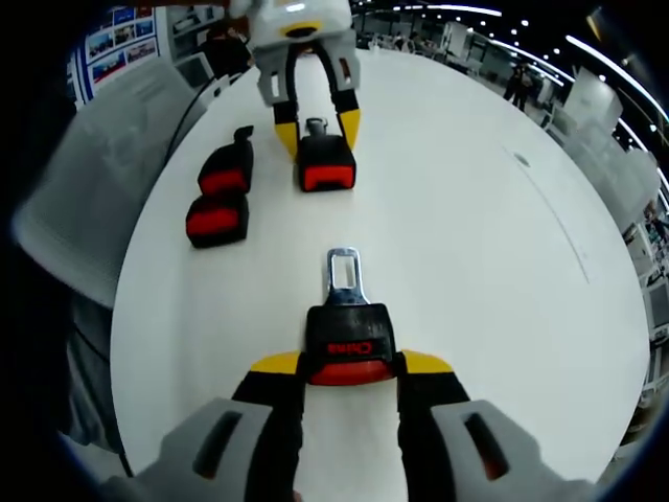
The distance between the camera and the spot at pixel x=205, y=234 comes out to 14.7 centimetres.
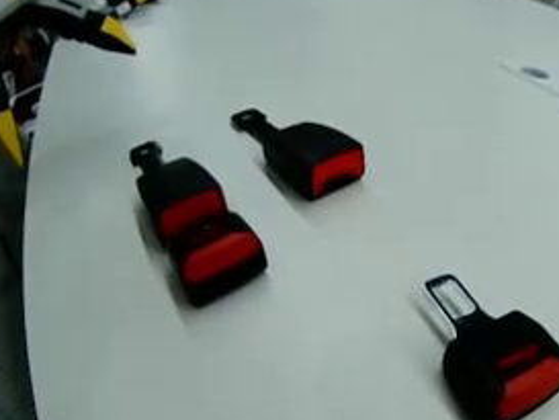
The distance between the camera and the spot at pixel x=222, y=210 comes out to 27.3 centimetres.
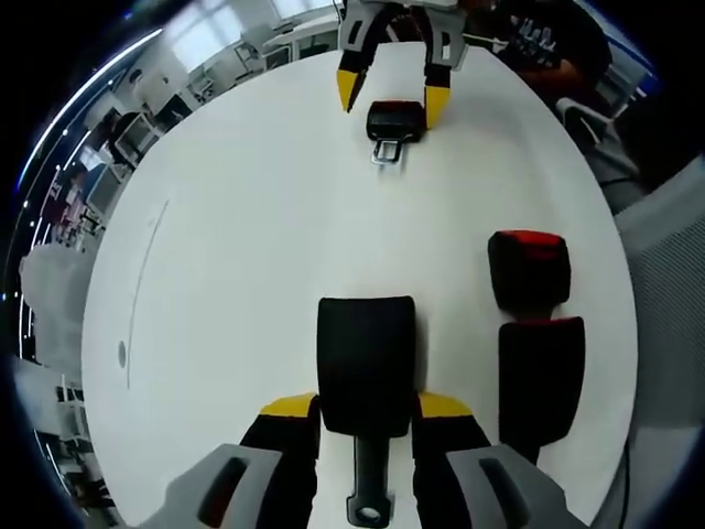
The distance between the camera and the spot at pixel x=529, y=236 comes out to 10.7 centimetres.
